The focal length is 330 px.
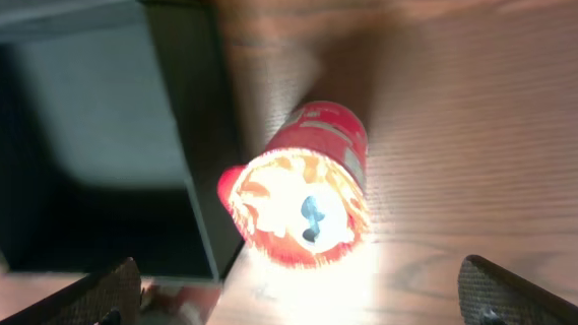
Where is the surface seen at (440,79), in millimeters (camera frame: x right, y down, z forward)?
(102, -56, 219)

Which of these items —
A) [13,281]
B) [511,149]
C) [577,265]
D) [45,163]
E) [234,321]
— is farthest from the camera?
[13,281]

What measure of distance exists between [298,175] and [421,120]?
119 mm

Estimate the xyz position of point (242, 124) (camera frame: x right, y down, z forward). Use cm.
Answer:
(-3.7, -3.0, 26.4)

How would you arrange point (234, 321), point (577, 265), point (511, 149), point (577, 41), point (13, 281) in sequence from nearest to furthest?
point (577, 41) < point (511, 149) < point (577, 265) < point (234, 321) < point (13, 281)

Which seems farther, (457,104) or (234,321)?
(234,321)

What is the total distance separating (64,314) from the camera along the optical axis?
2.65 inches

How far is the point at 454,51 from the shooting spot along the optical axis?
21.1 centimetres

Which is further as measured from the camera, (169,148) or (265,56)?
(169,148)

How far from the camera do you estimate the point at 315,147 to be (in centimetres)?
16.3

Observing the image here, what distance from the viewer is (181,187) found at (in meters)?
0.30

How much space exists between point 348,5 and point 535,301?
7.82 inches

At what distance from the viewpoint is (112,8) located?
178 millimetres

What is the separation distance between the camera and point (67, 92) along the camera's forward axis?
28.5 cm

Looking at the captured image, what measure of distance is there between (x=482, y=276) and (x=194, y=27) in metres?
0.20

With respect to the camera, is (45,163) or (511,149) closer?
(511,149)

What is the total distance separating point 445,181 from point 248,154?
15.5cm

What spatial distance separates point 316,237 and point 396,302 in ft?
0.58

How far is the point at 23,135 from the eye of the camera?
0.29 meters

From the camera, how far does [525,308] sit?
6.6 cm

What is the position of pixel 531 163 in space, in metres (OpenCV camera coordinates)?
(0.171, 0.000, 0.227)

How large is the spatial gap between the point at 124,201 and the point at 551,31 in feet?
1.19

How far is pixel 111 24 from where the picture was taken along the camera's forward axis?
0.793 ft
